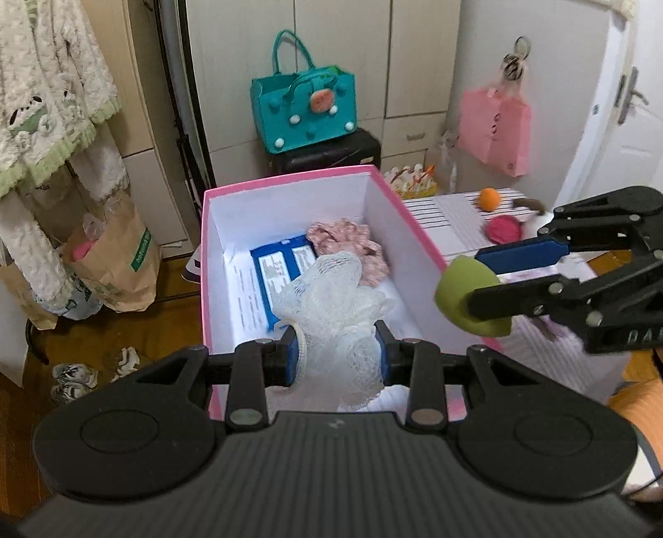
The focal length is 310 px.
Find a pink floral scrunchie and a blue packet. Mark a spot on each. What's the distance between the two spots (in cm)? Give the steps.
Pink floral scrunchie: at (344, 238), depth ≈ 38.2 cm
Blue packet: at (282, 265), depth ≈ 37.5 cm
Gap in the image plane ≈ 8.3 cm
Depth gap = 38.2 - 37.5 = 0.7 cm
Straight-line distance = √(gap in the image plane² + depth gap²) = √(8.3² + 0.7²) = 8.3 cm
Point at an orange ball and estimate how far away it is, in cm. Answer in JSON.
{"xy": [489, 200], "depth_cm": 47.6}
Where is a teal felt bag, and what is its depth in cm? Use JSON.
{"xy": [305, 108], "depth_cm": 80.2}
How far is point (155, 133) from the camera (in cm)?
91.5
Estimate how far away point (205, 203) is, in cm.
31.5
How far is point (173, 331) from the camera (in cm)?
102.8
